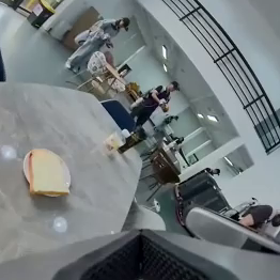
Operator: I need to know: is the surface at (16,169) nearer the camera than the bread at (46,175) is?
A: Yes
B: No
Robot: A
Operator: which is nearer, the surface at (264,175) or the surface at (250,238)
A: the surface at (264,175)
B: the surface at (250,238)
Robot: B
Operator: Determine whether the surface at (166,18) is positioned at a distance of less than 900 cm from the camera.
A: Yes
B: No
Robot: A
Operator: Distance from camera: which is greater, the surface at (3,116) or the surface at (45,58)?
A: the surface at (45,58)
B: the surface at (3,116)
Robot: A
Operator: how far is the surface at (264,175) from the bread at (46,175) in real life
A: 1731 cm
B: 902 cm
C: 245 cm
D: 470 cm
Robot: D
